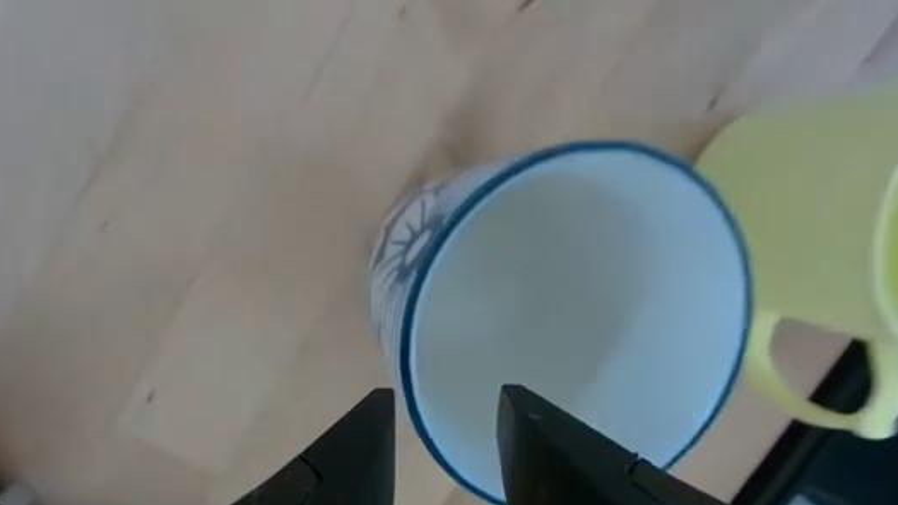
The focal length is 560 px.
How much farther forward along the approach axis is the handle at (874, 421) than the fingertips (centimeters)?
About 6.7 cm.
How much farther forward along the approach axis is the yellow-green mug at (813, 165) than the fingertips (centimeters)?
About 7.9 cm.
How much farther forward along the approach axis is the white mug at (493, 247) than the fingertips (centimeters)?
About 12.1 cm.
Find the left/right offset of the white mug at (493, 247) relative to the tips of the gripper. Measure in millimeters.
33 mm to the right, approximately.
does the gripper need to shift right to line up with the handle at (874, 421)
yes
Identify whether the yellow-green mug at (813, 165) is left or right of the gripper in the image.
Right, I think.
